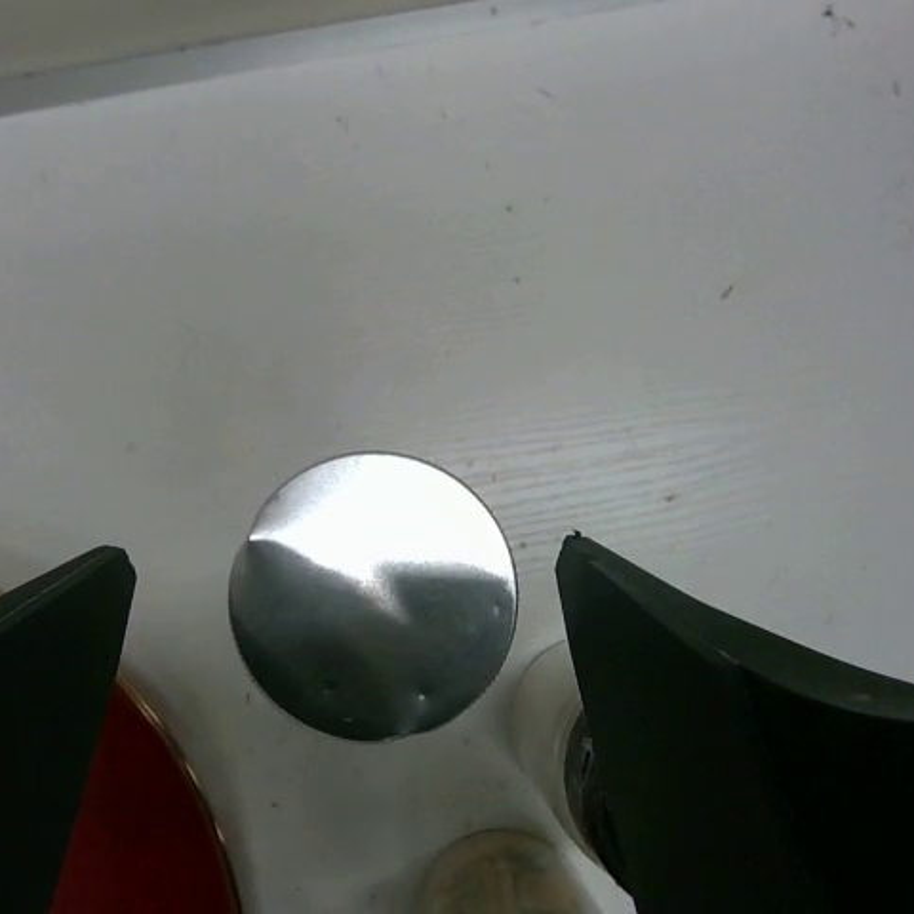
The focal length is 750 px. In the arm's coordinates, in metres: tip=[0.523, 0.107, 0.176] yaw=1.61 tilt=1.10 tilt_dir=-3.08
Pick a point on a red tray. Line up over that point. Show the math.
Red tray: at (145, 852)
Going straight down, the gripper lands at: (341, 560)
Error right in the picture ≈ -0.089 m
Error up in the picture ≈ -0.093 m
Picture right, in the arm's axes = (cos(yaw), sin(yaw)) = (cos(1.61), sin(1.61)) = (-0.039, 0.999)
Picture up, in the arm's axes = (-sin(yaw), cos(yaw)) = (-0.999, -0.039)
Move = error right × picture right + error up × picture up = -0.089 × (-0.039, 0.999) + (-0.093) × (-0.999, -0.039) = (0.096, -0.085) m
New position = tip + move = (0.523, 0.107) + (0.096, -0.085) = (0.619, 0.022) m
Distance to move = √(0.096² + (-0.085)²) = 0.128 m
Lined up already (within 0.02 m)? 0.128 ≥ 0.02, so no
